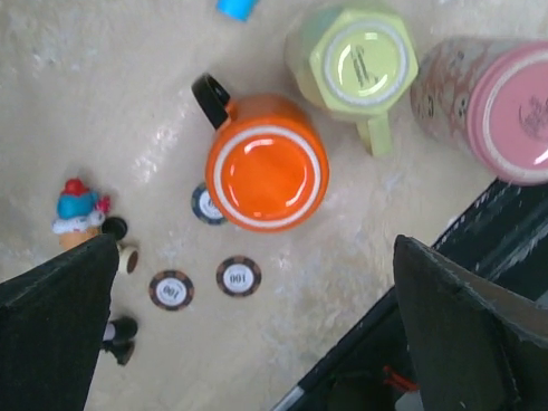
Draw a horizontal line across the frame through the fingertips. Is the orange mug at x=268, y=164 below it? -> no
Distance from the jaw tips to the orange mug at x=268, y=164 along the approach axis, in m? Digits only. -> 0.129
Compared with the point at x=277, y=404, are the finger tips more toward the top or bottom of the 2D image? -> top
